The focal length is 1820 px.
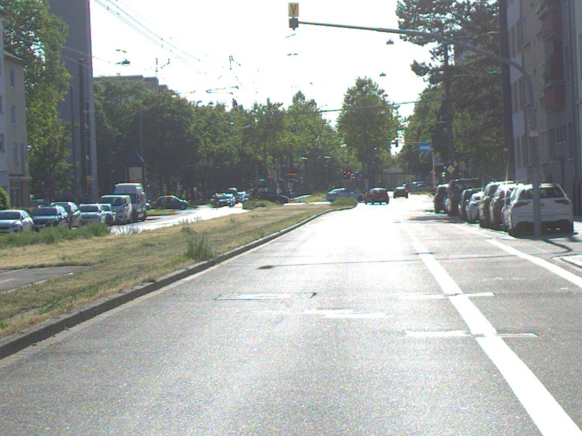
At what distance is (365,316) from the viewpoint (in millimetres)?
21734

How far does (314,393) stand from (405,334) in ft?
18.1

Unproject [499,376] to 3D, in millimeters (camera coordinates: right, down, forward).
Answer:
(1686, 1277, 14717)

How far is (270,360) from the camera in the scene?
1623 centimetres

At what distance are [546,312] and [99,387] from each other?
30.7 ft

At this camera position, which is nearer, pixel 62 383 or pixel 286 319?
pixel 62 383

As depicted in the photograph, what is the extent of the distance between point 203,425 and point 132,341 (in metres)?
6.86

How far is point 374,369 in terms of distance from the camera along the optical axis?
15.2m

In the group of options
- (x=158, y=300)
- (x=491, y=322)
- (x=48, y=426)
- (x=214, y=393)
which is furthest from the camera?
(x=158, y=300)

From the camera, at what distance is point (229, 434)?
11.4 meters

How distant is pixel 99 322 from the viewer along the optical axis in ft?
68.5

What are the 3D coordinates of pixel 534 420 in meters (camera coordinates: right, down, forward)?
(1.60, 1.32, 11.96)

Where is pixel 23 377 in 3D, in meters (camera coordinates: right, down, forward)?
(-2.18, 1.29, 14.89)

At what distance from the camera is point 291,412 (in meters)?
12.3

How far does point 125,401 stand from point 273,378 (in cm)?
174

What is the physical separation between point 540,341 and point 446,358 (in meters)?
2.11

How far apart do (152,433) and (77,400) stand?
6.72 ft

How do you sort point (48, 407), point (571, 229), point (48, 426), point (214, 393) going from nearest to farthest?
point (48, 426)
point (48, 407)
point (214, 393)
point (571, 229)

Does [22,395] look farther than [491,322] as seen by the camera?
No

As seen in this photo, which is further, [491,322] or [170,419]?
[491,322]

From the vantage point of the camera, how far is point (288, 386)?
1393cm

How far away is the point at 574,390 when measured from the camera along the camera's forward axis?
13.6m

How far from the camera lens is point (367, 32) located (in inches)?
1994
